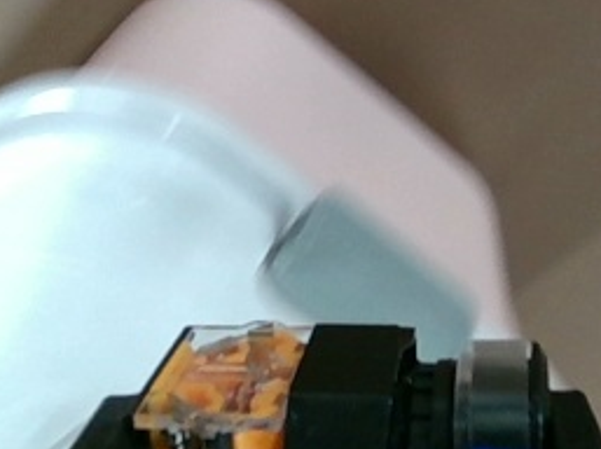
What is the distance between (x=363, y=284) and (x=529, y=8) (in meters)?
0.166

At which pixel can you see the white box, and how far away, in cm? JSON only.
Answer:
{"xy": [50, 286], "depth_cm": 28.5}

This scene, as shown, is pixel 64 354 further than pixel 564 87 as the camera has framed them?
No

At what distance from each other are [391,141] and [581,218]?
124 millimetres

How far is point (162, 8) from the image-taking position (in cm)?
34.9

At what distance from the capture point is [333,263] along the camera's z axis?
0.260m

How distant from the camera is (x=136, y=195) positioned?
25.6cm

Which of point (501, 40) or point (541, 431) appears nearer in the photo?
point (541, 431)

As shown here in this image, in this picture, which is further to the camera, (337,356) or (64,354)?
(64,354)

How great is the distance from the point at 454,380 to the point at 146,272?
0.459ft

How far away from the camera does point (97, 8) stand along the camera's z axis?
40.0 centimetres

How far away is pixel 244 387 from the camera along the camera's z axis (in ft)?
0.512

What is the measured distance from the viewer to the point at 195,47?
30.7cm

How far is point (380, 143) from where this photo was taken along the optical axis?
344mm

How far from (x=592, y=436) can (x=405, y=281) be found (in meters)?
0.129

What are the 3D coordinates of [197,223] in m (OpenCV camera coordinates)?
(-0.028, -0.001, 0.259)

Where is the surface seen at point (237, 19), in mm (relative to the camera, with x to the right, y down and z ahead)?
(-24, -78, 344)

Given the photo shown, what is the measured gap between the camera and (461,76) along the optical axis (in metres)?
0.390
